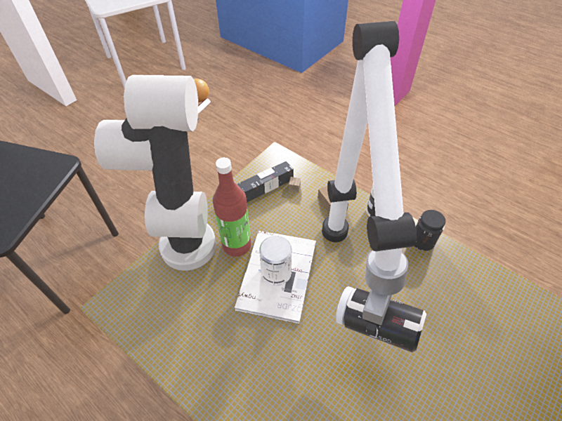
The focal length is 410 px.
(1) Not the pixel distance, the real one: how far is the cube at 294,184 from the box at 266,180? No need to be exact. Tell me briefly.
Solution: That's roughly 81 millimetres.
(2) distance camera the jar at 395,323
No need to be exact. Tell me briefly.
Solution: About 729 millimetres.
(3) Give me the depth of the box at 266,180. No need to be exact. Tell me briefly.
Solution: 1145 millimetres or so.
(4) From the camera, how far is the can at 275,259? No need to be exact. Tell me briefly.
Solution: I'd say 895 millimetres.
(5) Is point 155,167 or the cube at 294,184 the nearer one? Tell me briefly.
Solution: Point 155,167 is the nearer one.
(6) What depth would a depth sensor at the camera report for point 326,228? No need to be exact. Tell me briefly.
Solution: Approximately 1058 millimetres.
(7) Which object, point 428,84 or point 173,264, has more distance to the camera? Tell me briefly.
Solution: Looks like point 428,84.
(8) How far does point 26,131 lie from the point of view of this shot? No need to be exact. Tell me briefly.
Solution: Estimated at 2268 millimetres.
